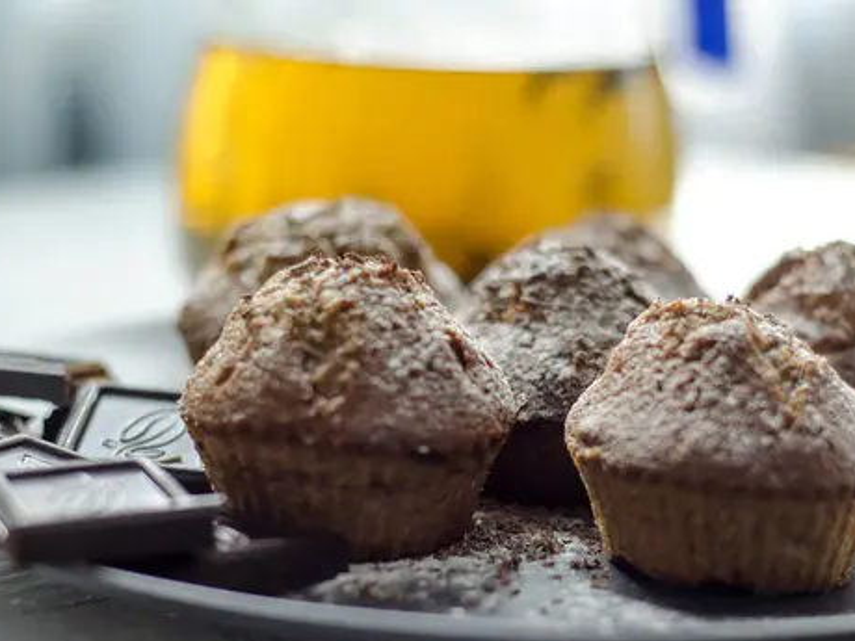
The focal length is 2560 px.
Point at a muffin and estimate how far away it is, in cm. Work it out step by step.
Pixel: (348, 409)
Opposite edges: (210, 350), (489, 465)
Size in the image = √((489 − 210)² + (465 − 350)²) = 302 px
True size ≈ 6.2 cm
Distance from the camera = focal length × true size / size in the image = 2560 × 6.2 / 302 = 52.6 cm
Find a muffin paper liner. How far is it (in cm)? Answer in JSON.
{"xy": [729, 534], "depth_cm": 51.1}
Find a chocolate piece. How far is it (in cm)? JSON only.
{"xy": [93, 513], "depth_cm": 47.4}
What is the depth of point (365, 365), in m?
0.52
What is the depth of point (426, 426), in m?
0.52
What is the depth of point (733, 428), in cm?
50.7
